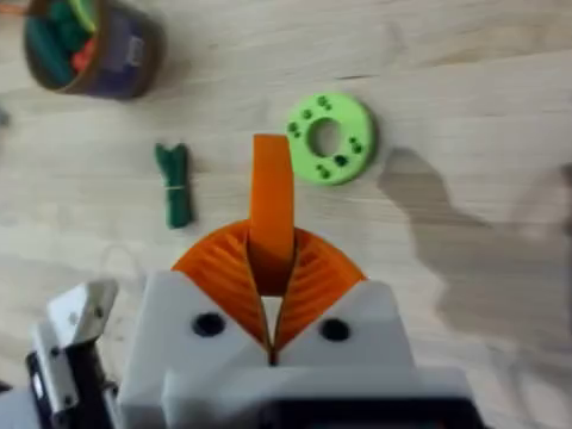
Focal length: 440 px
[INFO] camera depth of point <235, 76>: 481 mm
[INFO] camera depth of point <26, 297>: 674 mm
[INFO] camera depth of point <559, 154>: 344 mm
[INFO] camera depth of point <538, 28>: 349 mm
